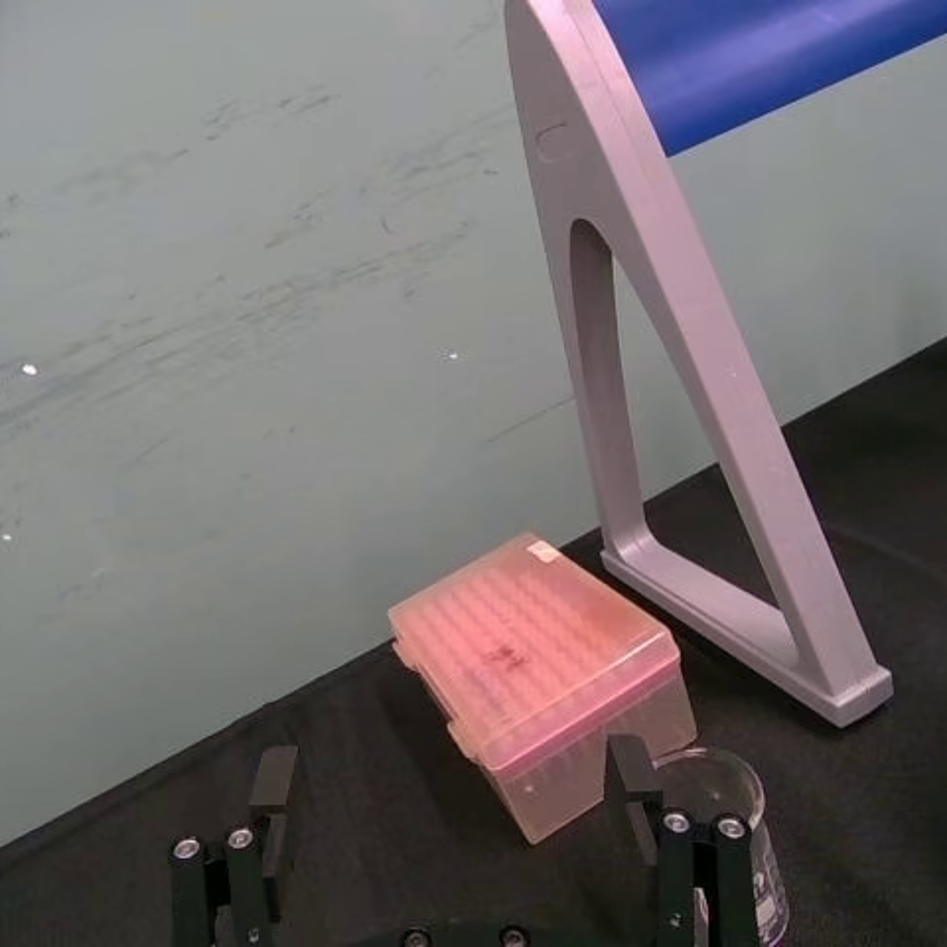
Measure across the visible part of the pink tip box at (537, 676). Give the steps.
Actual size: about 8.1 cm
Opposite edges: (453, 733), (640, 608)
Apparent size = sqrt((640 - 453)^2 + (733 - 608)^2) = 225 px
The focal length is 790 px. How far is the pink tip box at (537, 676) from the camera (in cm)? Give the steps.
Depth = focal length * actual size / apparent size = 790 * 8.1 / 225 = 28.4 cm
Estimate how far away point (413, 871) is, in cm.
30.0
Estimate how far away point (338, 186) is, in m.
0.64
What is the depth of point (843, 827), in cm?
24.0
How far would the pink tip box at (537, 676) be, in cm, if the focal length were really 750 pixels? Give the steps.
Depth = focal length * actual size / apparent size = 750 * 8.1 / 225 = 27.0 cm
